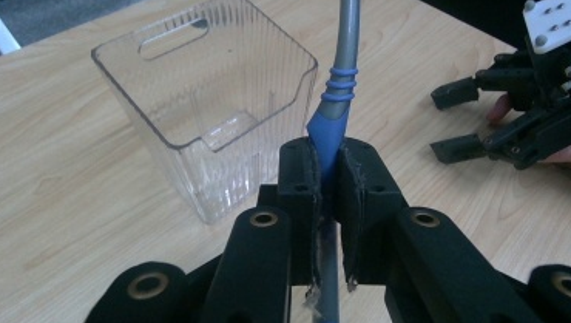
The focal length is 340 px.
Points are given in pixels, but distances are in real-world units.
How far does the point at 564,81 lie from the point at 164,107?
0.30 m

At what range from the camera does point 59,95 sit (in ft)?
1.10

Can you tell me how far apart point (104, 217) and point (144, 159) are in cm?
5.7

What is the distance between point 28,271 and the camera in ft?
0.78

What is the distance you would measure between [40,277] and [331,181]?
0.24 metres

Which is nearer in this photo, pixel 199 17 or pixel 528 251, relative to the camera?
pixel 199 17

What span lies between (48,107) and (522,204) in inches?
17.49

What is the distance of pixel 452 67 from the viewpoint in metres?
0.39

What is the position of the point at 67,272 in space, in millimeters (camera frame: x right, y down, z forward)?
(-153, 78, 238)

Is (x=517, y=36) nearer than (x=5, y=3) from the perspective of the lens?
Yes

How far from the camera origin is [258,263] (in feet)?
0.20

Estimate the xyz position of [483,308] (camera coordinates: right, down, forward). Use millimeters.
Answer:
(30, 22, 50)

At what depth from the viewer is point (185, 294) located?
60mm

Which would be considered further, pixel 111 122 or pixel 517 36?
pixel 517 36

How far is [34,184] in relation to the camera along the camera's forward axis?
10.88 inches

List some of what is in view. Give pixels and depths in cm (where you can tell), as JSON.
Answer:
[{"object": "toothbrush", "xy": [334, 101], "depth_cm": 9.3}, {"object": "tabletop", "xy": [60, 203], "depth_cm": 26.8}, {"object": "clear bin", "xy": [199, 118]}]

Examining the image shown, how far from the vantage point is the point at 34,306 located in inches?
8.87

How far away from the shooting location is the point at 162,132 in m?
0.28
